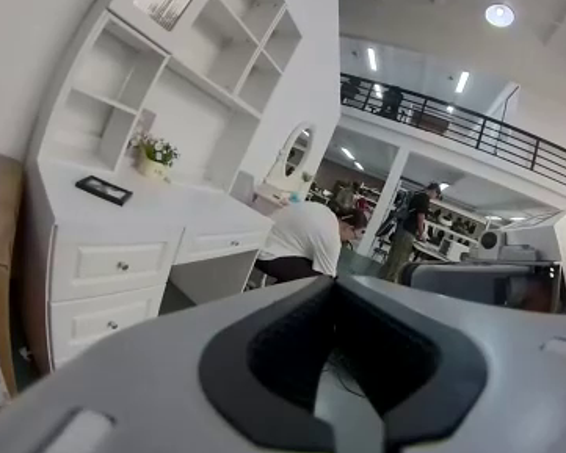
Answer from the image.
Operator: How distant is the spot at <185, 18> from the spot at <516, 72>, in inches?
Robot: 229.0 inches
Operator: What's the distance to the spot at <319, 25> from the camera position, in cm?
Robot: 161.5 centimeters
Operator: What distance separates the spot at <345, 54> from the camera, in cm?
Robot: 468.8 centimeters
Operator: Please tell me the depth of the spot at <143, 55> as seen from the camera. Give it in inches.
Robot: 31.6 inches
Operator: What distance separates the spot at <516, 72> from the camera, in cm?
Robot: 259.4 centimeters
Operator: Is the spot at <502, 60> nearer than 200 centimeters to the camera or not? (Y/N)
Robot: N
